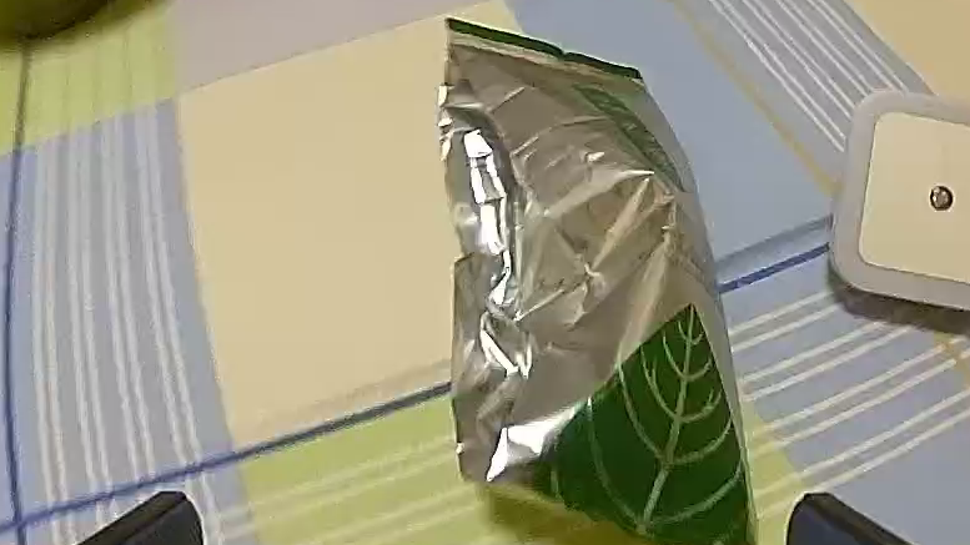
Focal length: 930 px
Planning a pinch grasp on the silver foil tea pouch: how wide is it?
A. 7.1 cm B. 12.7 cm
A
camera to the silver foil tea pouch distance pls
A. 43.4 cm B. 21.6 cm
B
